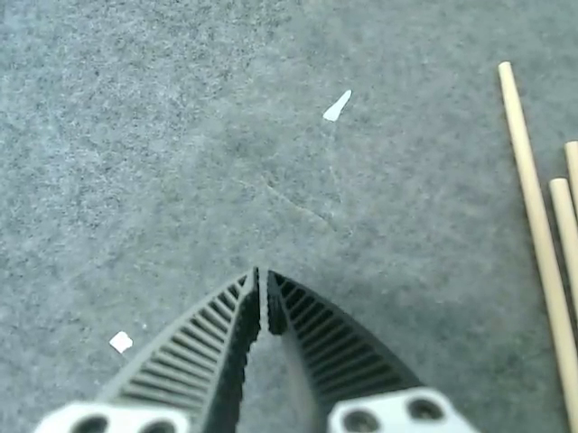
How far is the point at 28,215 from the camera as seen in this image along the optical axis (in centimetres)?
16.0

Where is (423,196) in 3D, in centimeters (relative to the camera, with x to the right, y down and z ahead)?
(5.2, -0.8, 15.6)

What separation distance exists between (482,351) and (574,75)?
4.72 inches

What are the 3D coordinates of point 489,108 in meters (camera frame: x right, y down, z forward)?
(0.081, -0.044, 0.165)

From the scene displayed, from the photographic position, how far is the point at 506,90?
0.165 metres

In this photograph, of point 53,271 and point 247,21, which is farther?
point 247,21

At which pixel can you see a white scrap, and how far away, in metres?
[336, 105], 0.167 metres

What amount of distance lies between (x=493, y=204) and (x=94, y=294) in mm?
153

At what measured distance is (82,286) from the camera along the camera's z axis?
152 millimetres

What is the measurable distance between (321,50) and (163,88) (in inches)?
2.70

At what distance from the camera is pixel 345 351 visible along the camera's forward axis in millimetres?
91

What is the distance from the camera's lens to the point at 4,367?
0.477ft

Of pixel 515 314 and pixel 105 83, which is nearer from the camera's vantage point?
pixel 515 314

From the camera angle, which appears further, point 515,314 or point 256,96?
point 256,96

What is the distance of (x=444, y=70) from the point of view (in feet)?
0.557

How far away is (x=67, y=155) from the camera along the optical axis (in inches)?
6.54

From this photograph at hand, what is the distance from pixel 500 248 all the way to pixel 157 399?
128 millimetres

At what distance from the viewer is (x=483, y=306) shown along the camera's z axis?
14.5cm
